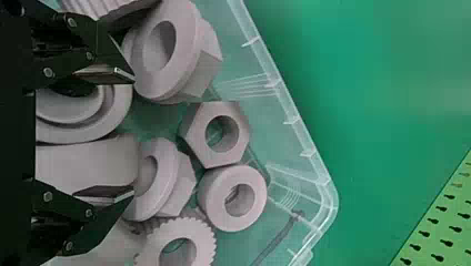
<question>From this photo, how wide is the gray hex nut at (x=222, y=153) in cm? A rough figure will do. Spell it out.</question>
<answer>nine centimetres</answer>
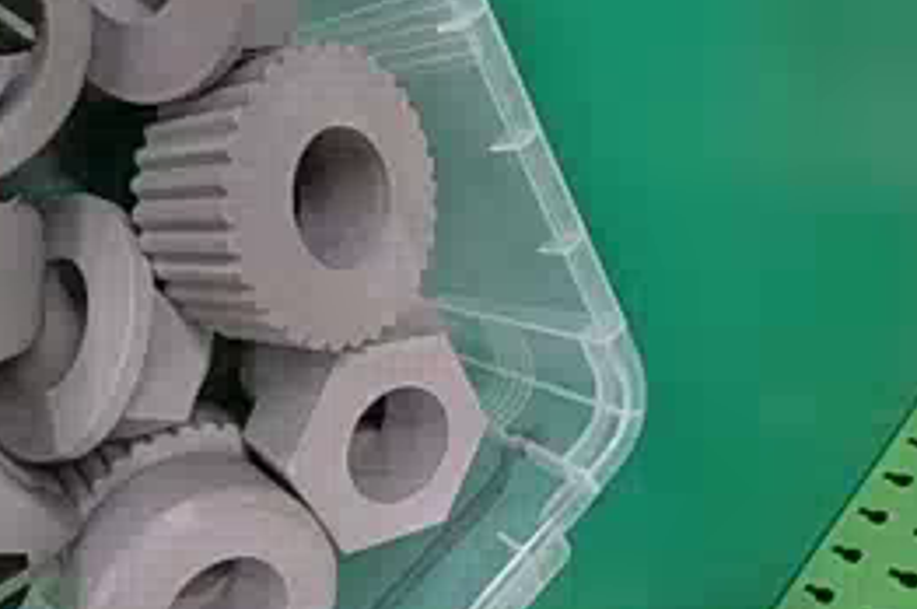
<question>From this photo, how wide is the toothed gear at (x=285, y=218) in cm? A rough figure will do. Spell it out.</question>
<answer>eleven centimetres</answer>
